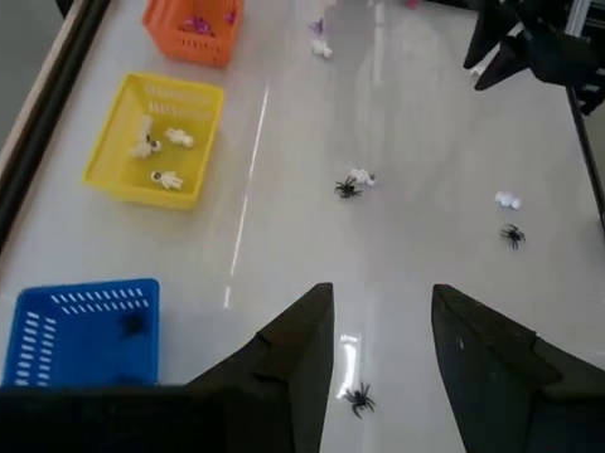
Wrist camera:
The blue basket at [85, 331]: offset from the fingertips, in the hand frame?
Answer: left 26.5 cm; down 17.0 cm; forward 23.6 cm
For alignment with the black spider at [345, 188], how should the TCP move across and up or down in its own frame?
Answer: left 1.4 cm; down 7.1 cm
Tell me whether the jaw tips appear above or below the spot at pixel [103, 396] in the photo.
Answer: above
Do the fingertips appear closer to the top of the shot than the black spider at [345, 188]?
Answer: no
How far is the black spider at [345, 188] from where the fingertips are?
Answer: 41.3 cm
